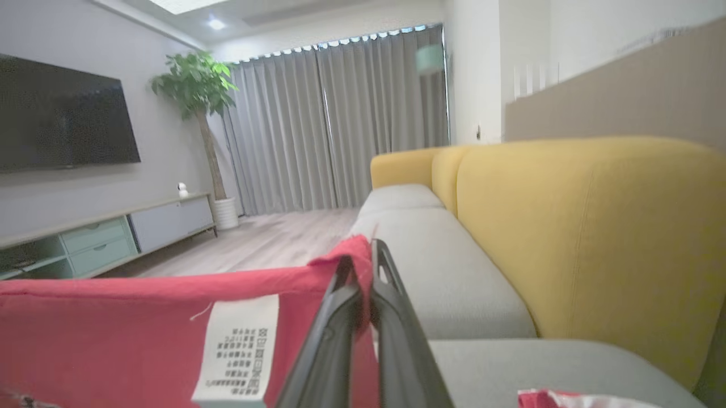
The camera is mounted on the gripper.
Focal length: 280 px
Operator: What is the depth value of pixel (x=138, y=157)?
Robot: 2.42 m
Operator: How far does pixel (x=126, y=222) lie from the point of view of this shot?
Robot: 2.04 m
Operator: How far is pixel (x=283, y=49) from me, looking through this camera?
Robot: 3.46 m
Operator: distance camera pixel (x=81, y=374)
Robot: 0.12 m
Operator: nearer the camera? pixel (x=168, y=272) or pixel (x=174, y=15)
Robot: pixel (x=168, y=272)
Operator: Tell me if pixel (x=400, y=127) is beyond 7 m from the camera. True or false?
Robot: false
